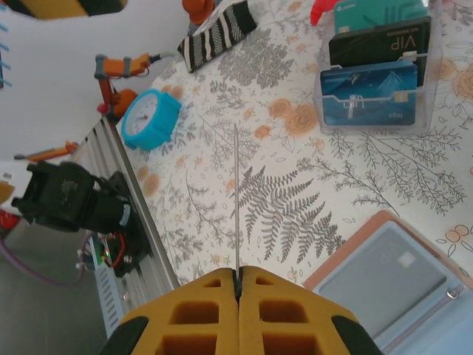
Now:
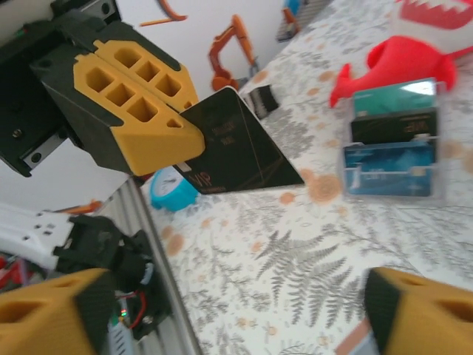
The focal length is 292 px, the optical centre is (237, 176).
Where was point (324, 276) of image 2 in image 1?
[297, 213]
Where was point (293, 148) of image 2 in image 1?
[270, 75]
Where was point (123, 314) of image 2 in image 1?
[106, 254]
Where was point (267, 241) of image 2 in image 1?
[241, 178]
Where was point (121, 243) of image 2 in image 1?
[96, 187]
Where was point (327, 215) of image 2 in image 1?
[303, 149]
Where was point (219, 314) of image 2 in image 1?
[194, 252]
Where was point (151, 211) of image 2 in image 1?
[126, 151]
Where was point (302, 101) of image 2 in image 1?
[282, 19]
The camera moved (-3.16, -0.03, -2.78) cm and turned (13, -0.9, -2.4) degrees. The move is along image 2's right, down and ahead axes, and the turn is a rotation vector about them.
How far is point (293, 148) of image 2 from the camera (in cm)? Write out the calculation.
In image 1: (270, 75)
Lens distortion: small
Corrected for the turn = (270, 75) rotated by (-13, 0.9, 2.4) degrees = (276, 146)
Parallax in x = 276 - 293 = -17 px
Pixels from centre = 276 - 237 = 39 px
Depth = (focal length * move right - pixels from centre * move ahead) / parallax = (292 * (-3.16) - 39 * (-2.78)) / (-17) = (-922.72 - (-108.42)) / (-17) = -814.3 / (-17) = 47.9 cm
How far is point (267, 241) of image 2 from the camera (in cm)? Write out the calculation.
In image 1: (241, 178)
Lens distortion: small
Corrected for the turn = (241, 178) rotated by (-13, 0.9, 2.4) degrees = (244, 246)
Parallax in x = 244 - 267 = -23 px
Pixels from centre = 244 - 237 = 7 px
Depth = (focal length * move right - pixels from centre * move ahead) / parallax = (292 * (-3.16) - 7 * (-2.78)) / (-23) = (-922.72 - (-19.46)) / (-23) = -903.26 / (-23) = 39.3 cm
